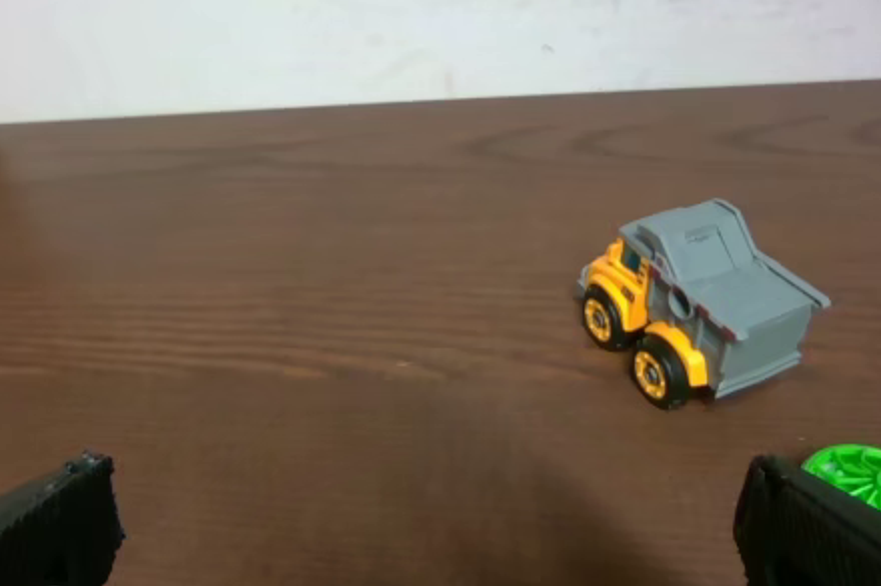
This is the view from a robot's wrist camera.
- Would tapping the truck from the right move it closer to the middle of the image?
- Yes.
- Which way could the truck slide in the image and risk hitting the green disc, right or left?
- Right.
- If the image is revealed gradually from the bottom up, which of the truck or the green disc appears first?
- The green disc.
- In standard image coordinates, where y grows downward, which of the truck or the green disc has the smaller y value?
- The truck.
